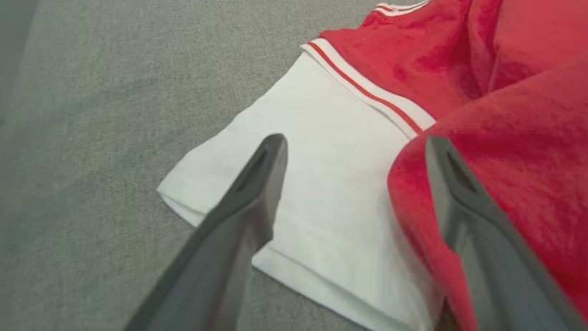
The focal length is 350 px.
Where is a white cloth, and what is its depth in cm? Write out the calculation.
Pixel: (330, 183)
Endpoints: (280, 281), (406, 124)
Size in pixels = sqrt((406 - 280)**2 + (281 - 124)**2) = 201 px
True size ~ 10.4 cm
Depth = focal length * true size / size in pixels = 350 * 10.4 / 201 = 18.1 cm
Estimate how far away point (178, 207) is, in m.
0.163
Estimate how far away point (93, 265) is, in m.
0.147
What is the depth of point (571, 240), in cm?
10.8
